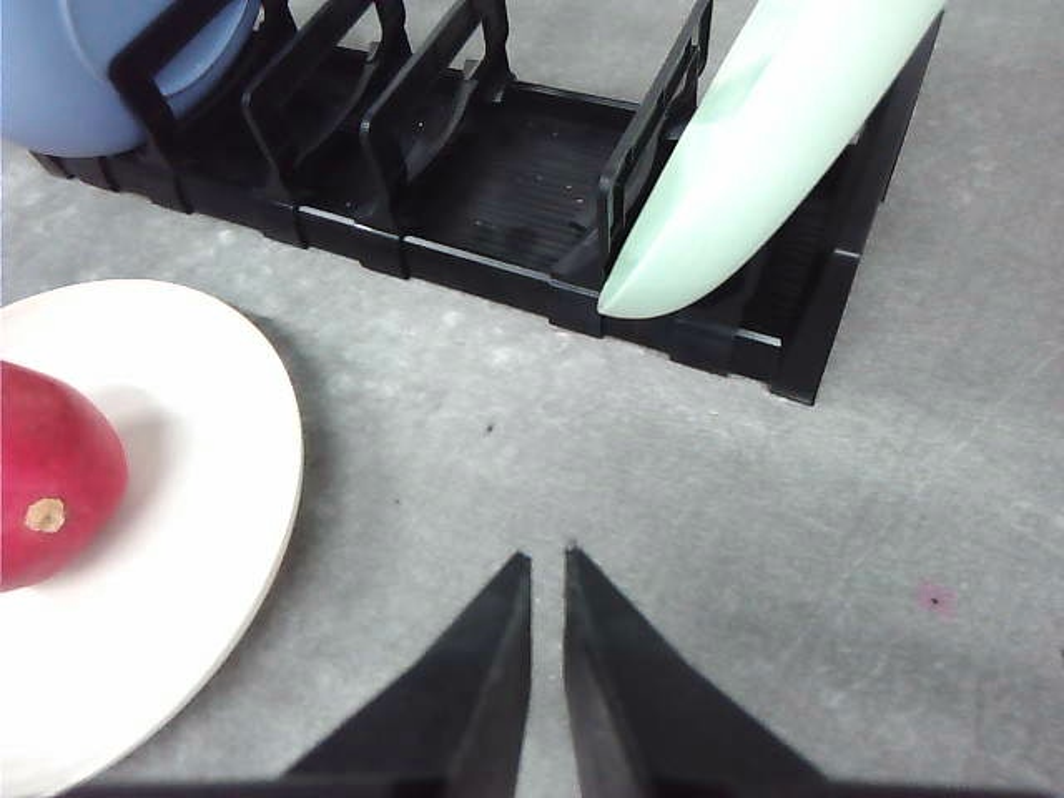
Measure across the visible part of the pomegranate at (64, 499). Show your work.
Actual size ~ 6.1 cm
Endpoints: (64, 384), (64, 566)
Apparent size = 566 - 384 = 182 px
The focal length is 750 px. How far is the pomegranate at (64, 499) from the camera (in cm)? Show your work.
Depth = focal length * actual size / apparent size = 750 * 6.1 / 182 = 25.1 cm
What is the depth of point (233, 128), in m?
0.367
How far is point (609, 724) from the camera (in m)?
0.080
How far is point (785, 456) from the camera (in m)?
0.263
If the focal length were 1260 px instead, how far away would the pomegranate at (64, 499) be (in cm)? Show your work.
Depth = focal length * actual size / apparent size = 1260 * 6.1 / 182 = 42.2 cm
